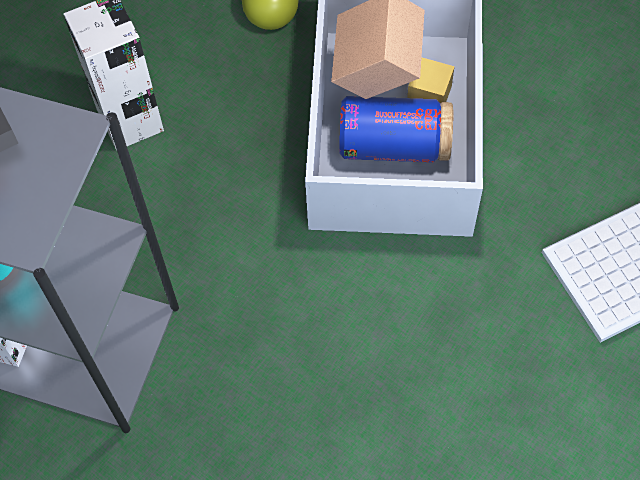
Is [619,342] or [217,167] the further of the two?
[217,167]

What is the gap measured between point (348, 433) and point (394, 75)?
0.415 metres

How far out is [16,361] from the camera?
4.454 ft

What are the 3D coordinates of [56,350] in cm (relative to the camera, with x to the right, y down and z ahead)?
(-25.7, 10.8, 115.3)

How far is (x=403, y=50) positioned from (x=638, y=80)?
358 millimetres

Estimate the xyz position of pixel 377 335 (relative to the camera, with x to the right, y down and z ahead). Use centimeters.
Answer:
(6.7, 11.2, 138.2)

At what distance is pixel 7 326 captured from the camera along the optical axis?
3.824ft

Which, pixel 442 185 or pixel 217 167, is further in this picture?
pixel 217 167

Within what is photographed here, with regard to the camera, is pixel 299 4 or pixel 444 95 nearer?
pixel 444 95

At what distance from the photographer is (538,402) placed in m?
1.342

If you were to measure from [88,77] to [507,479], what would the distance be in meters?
0.673

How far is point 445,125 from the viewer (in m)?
1.420

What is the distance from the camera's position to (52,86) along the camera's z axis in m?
1.547

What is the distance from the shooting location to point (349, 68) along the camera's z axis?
1384 millimetres

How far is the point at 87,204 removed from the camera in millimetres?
1468

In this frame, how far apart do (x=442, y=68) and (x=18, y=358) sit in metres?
0.626

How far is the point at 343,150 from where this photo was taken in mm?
1438
